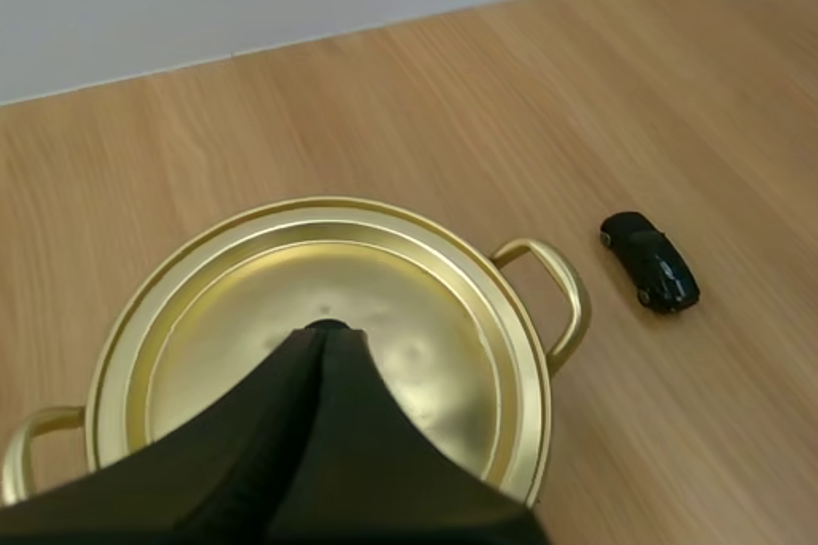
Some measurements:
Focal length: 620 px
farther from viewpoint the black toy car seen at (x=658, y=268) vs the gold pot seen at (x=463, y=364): The black toy car
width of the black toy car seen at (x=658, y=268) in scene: 2.9 cm
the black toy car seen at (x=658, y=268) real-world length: 6.4 cm
